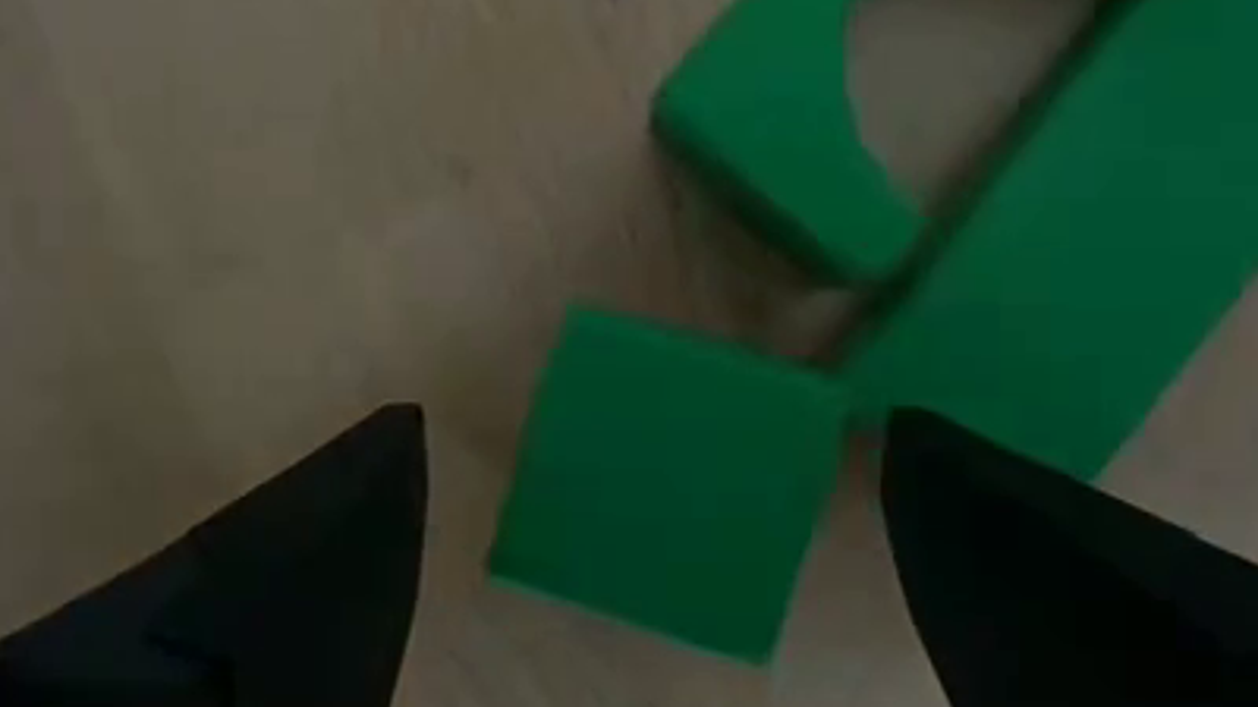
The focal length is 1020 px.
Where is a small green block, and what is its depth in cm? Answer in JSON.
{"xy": [658, 479], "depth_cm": 10.2}
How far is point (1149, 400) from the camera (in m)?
0.11
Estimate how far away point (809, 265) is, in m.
0.12
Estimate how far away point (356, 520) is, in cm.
7.8
